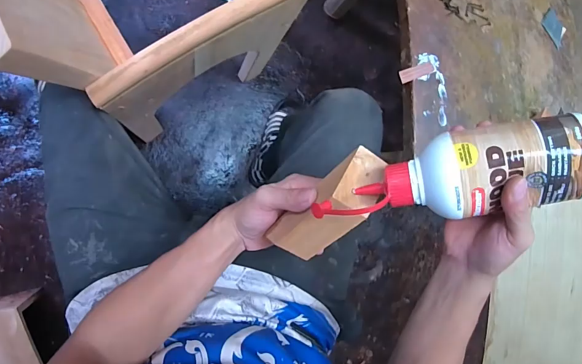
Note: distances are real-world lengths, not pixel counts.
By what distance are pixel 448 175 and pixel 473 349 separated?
143.7 cm

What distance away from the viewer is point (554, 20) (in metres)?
0.746

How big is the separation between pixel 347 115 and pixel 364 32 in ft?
2.548

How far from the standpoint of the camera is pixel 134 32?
99.7 centimetres

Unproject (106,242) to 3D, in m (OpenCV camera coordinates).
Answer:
(-0.238, 0.077, 0.445)

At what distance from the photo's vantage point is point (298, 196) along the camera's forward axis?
0.344m

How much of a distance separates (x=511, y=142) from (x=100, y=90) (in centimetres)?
46.1

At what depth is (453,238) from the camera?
1.052 ft

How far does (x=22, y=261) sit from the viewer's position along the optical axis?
0.921 meters

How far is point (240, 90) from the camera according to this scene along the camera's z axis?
3.502ft

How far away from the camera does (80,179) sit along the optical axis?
0.446m

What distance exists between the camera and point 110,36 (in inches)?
22.77

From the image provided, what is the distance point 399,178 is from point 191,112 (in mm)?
853

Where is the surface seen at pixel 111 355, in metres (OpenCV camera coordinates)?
(-0.184, 0.180, 0.330)

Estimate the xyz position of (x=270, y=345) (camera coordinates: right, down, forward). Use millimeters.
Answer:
(-22, 185, 401)

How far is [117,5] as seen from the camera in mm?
1015
